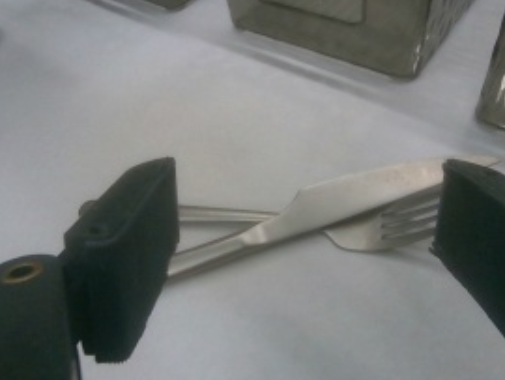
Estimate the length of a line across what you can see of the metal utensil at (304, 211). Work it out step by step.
Physical size ~ 2.0 cm
Edge pixels: (298, 193), (311, 231)
Apparent size = sqrt((311 - 298)**2 + (231 - 193)**2) = 40 px
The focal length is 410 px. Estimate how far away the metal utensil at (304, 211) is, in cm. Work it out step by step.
Depth = focal length * physical size / apparent size = 410 * 2.0 / 40 = 20.5 cm
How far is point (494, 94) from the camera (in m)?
0.207
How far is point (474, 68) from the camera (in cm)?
25.4
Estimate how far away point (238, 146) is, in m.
0.238
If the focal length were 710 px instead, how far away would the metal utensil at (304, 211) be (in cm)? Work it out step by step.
Depth = focal length * physical size / apparent size = 710 * 2.0 / 40 = 35.5 cm
